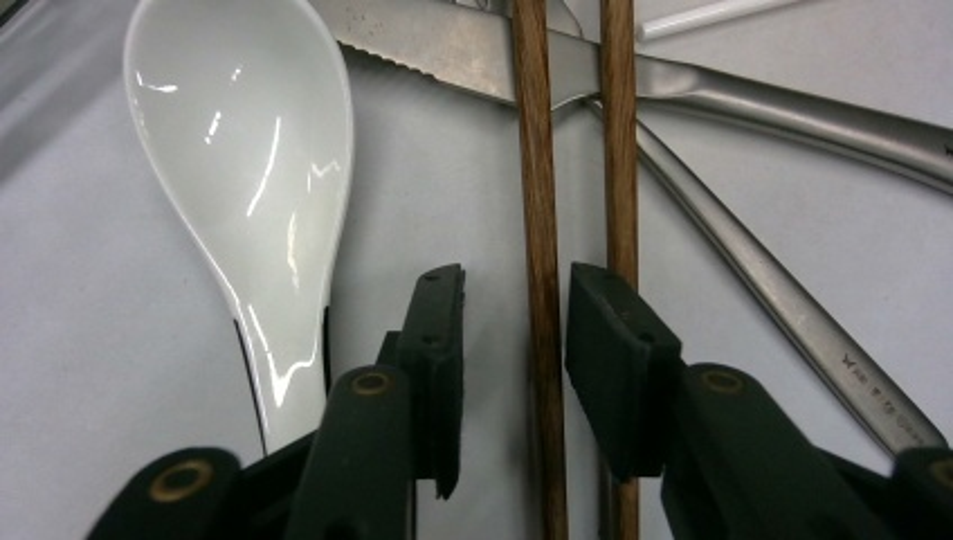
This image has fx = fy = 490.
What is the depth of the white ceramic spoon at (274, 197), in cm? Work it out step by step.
Real size: about 3.6 cm
Edges: (189, 233), (351, 166)
Apparent size = sqrt((351 - 189)^2 + (233 - 166)^2) = 175 px
Depth = focal length * real size / apparent size = 490 * 3.6 / 175 = 10.1 cm
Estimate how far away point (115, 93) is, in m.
0.11
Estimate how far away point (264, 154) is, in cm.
10.3
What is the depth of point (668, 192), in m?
0.12
